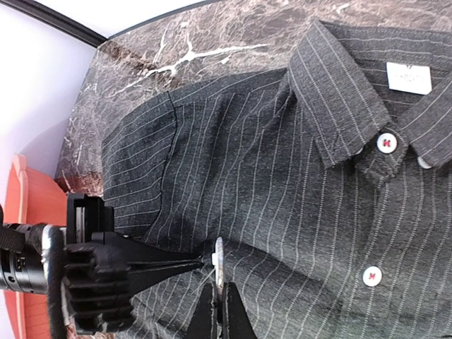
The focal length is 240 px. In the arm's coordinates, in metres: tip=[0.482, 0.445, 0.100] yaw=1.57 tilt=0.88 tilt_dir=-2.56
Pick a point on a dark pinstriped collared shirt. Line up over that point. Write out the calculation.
Dark pinstriped collared shirt: at (244, 158)
Spot straight below the gripper: (276, 270)
Gap right in the image ~ -0.022 m
Gap up in the image ~ 0.079 m
Image right, in the arm's axes = (cos(yaw), sin(yaw)) = (cos(1.57), sin(1.57)) = (0.001, 1.000)
Image up, in the arm's axes = (-sin(yaw), cos(yaw)) = (-1.000, 0.001)
Move = gap right * image right + gap up * image up = -0.022 * (0.001, 1.000) + 0.079 * (-1.000, 0.001) = (-0.079, -0.022) m
Goal = tip + move = (0.482, 0.445) + (-0.079, -0.022) = (0.403, 0.423) m
Length of the move = sqrt((-0.079)**2 + (-0.022)**2) = 0.082 m
Lined up before the move (within 0.02 m)? 0.082 >= 0.02, so no
